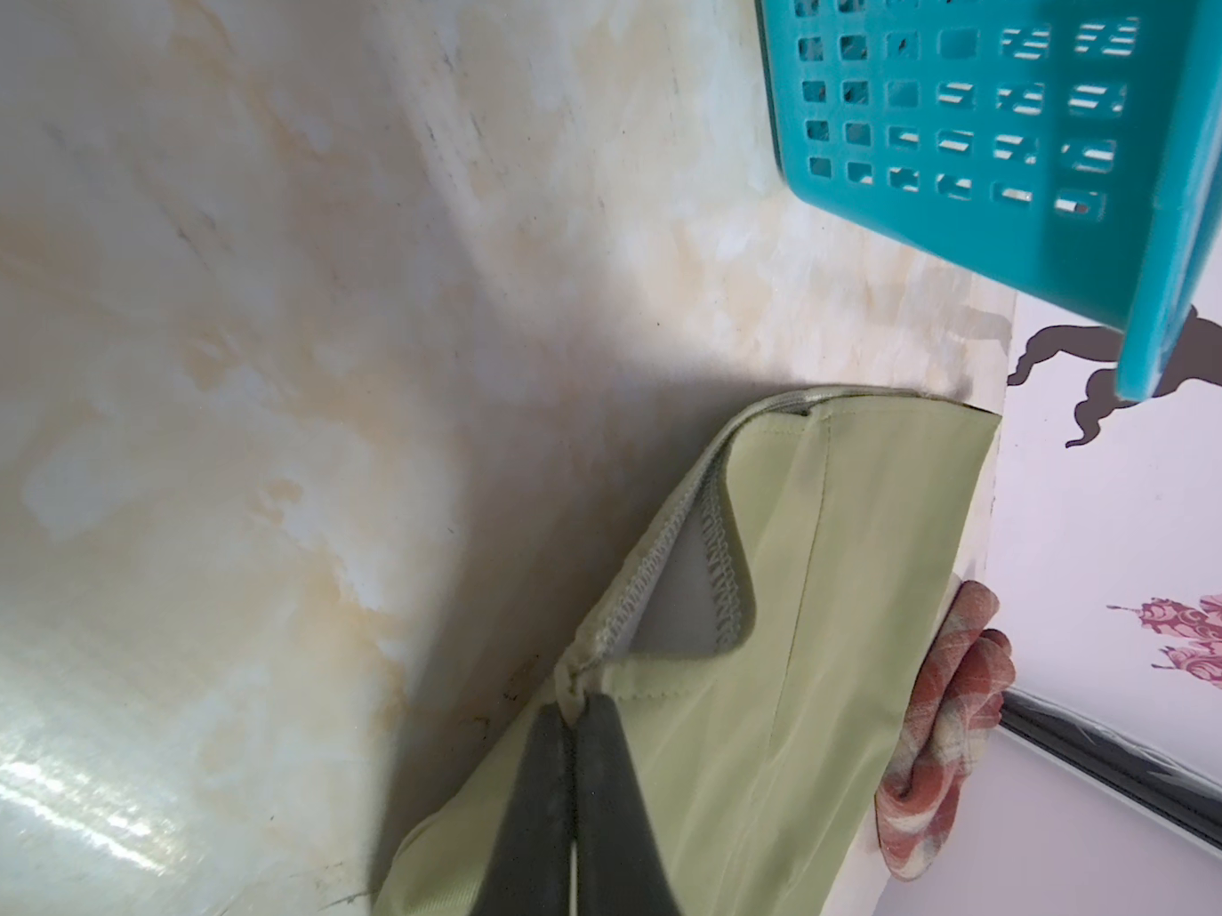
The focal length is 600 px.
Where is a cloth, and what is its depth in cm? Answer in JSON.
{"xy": [963, 680], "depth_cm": 54.6}
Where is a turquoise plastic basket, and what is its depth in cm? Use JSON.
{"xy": [1023, 54], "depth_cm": 12.0}
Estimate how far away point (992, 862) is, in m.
0.770
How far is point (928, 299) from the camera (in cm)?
32.0
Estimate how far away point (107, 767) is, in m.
0.105
